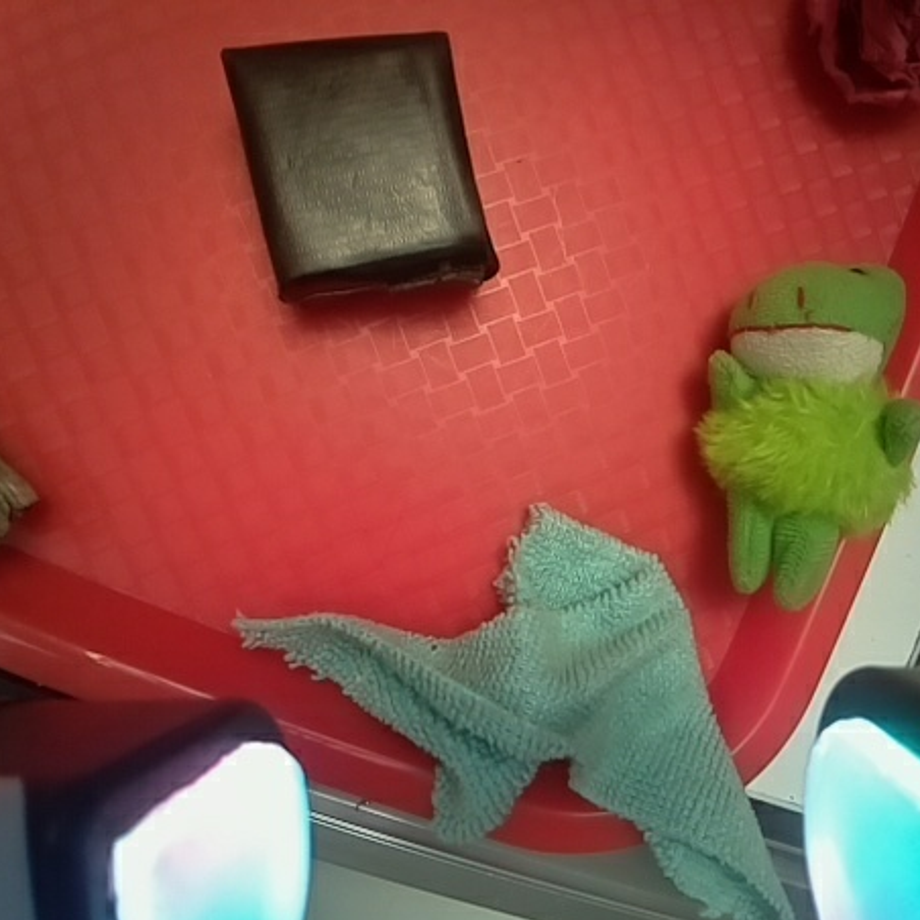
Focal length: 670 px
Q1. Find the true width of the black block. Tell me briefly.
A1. Probably around 4.2 cm.

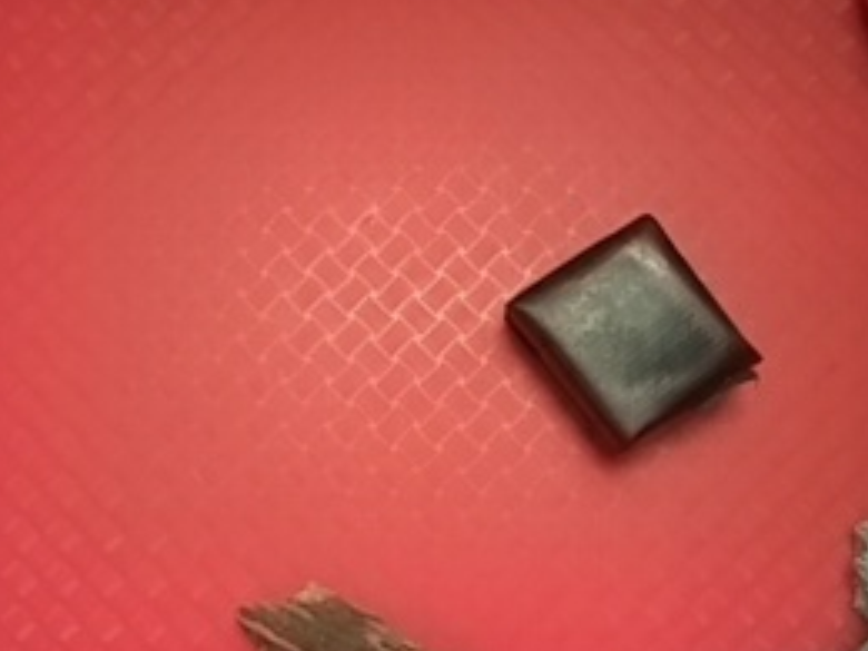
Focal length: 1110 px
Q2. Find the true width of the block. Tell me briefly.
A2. Probably around 4.5 cm.

